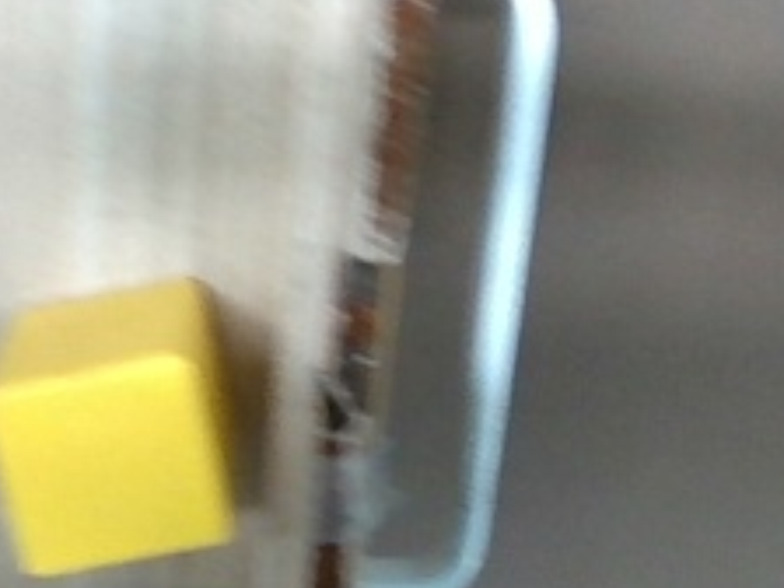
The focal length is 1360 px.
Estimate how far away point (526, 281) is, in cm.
46.9
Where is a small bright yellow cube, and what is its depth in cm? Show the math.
Location: (117, 425)
Edges: (82, 295), (136, 563)
Span in the image = √((136 − 82)² + (563 − 295)²) = 273 px
Real span ≈ 6.6 cm
Distance from the camera = focal length × real span ÷ span in the image = 1360 × 6.6 ÷ 273 = 32.9 cm
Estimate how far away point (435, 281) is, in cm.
47.1
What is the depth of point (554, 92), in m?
0.45
